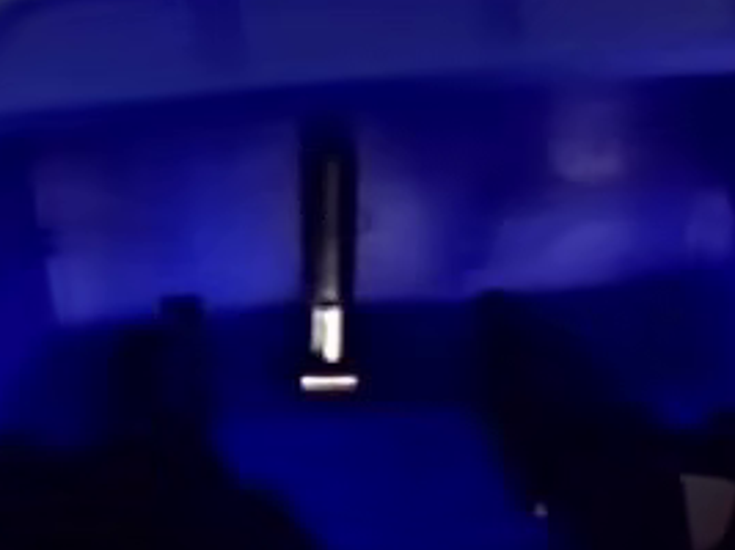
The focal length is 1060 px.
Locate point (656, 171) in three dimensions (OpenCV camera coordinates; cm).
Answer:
(5.6, -1.9, 19.6)

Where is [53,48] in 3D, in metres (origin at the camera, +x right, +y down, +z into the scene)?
(-0.041, -0.030, 0.134)

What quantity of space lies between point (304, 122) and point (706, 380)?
9.6 centimetres

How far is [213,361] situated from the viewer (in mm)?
204

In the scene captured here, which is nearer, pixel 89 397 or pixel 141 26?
pixel 141 26

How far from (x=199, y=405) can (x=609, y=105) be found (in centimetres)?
9.7

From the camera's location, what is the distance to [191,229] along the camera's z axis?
0.193 meters

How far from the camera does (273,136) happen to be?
0.612 ft

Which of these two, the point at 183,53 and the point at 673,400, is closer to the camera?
the point at 183,53

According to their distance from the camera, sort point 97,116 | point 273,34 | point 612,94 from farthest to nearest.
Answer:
point 612,94 → point 273,34 → point 97,116

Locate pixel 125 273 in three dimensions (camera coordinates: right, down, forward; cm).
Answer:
(-4.6, 0.0, 19.6)

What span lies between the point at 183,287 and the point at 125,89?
0.289ft

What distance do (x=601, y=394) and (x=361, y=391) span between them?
65 millimetres

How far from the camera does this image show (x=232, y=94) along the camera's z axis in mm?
110

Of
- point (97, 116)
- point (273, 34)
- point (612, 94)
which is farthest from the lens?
point (612, 94)

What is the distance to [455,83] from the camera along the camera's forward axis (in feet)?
0.357

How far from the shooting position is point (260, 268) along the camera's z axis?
197 mm

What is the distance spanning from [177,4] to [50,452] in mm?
70

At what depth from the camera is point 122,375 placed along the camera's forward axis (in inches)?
6.08

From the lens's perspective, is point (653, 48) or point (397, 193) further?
point (397, 193)

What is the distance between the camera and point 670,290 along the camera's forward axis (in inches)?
8.15

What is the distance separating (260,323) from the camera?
0.661 ft
